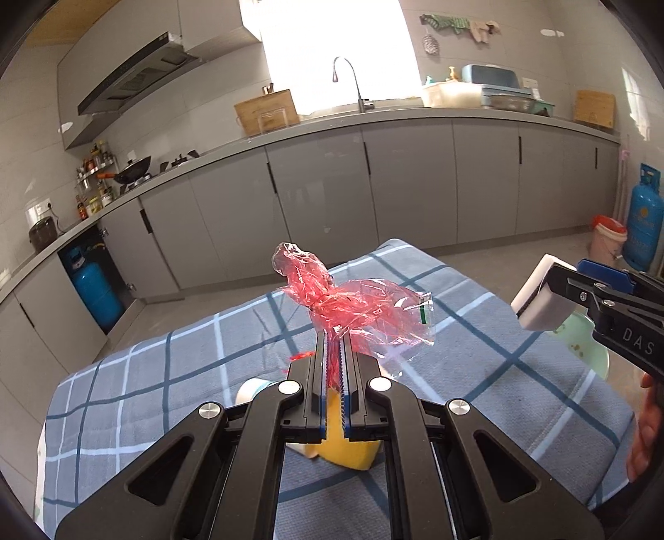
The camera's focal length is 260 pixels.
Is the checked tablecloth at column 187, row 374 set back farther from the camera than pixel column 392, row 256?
No

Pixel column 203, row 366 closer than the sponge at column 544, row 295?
No

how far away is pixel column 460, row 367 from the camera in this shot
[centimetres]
Pixel column 460, row 367 sits about 25.4 cm away.

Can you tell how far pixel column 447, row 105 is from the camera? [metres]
Its depth is about 0.904 m.

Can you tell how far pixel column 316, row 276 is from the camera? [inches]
6.3 in or so.

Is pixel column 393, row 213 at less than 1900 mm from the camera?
Yes

